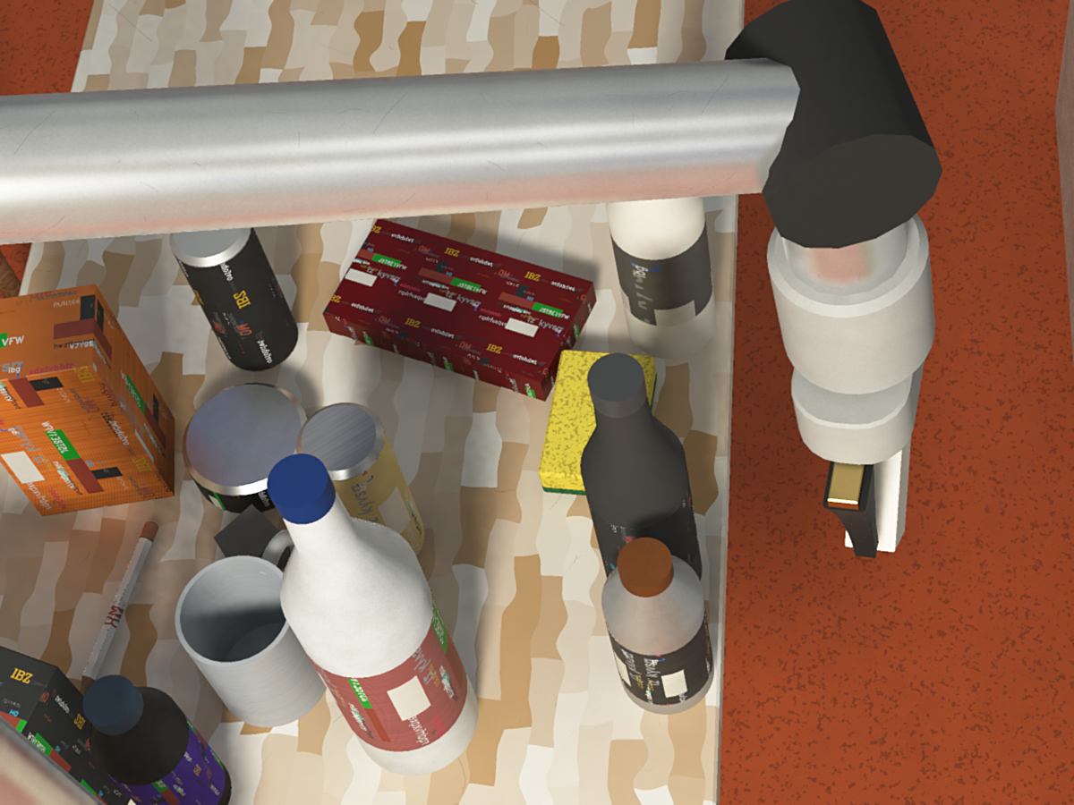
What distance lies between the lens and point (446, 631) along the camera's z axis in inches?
43.18

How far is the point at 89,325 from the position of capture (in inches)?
46.16

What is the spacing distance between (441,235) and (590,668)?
351mm

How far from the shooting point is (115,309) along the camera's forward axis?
138.4cm

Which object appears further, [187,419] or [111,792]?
[187,419]

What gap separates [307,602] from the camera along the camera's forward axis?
1.001 meters

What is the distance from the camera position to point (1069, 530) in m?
2.219

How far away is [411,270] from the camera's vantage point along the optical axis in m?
1.334

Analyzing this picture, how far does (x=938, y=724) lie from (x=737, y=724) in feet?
0.717

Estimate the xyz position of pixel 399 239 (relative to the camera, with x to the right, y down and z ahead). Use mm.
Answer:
(-95, -113, 1349)

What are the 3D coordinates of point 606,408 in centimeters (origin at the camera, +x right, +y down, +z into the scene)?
(3.6, 0.3, 102.4)

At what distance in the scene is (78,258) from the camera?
55.60 inches

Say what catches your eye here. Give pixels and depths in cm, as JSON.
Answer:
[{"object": "pencil", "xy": [118, 605], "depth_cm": 124.9}, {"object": "mug", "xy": [239, 630], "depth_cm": 122.3}]

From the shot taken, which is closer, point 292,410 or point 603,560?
point 603,560

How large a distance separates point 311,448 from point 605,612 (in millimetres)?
199

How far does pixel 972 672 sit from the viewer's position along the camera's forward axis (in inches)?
84.57

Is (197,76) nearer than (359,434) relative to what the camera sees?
No

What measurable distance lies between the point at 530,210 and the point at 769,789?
0.956m
